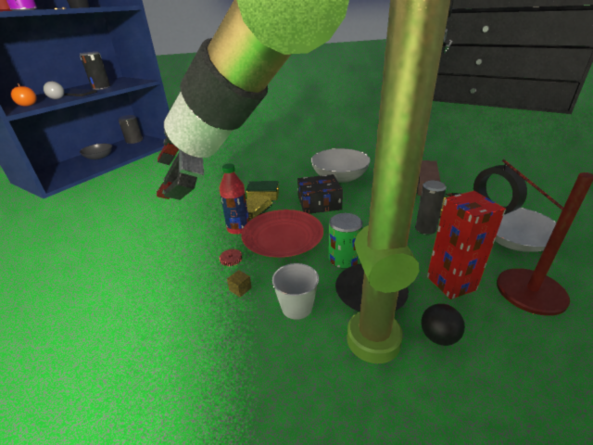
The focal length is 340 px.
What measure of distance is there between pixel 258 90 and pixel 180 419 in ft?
1.60

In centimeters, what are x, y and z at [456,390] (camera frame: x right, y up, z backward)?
(25.1, -26.4, -52.6)

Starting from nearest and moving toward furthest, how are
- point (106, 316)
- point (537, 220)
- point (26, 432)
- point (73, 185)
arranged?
point (26, 432) < point (106, 316) < point (537, 220) < point (73, 185)

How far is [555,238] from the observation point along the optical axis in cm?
60.5

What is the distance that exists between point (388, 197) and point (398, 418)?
33.3 centimetres

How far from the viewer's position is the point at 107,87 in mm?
1269

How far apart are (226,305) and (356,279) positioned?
28.3 cm

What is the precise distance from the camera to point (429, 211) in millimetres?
827

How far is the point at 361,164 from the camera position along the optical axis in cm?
117.2

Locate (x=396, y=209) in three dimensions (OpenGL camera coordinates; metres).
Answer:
(0.125, 0.016, -0.421)

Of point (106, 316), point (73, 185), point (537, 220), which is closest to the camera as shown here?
point (106, 316)

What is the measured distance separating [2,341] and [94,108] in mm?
1089

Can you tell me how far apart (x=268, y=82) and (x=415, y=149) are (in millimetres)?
190

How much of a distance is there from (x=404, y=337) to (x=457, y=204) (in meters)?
0.26

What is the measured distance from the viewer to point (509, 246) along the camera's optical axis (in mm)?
774

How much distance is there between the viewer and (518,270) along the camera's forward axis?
2.380 ft

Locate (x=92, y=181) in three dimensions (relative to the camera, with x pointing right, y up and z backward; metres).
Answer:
(-0.746, 0.151, -1.224)

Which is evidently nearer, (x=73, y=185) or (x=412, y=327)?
(x=412, y=327)

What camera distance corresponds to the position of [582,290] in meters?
0.69

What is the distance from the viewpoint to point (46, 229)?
3.164ft

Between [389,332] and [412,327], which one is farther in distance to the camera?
[412,327]

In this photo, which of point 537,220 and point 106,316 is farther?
point 537,220

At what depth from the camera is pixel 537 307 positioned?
639 mm
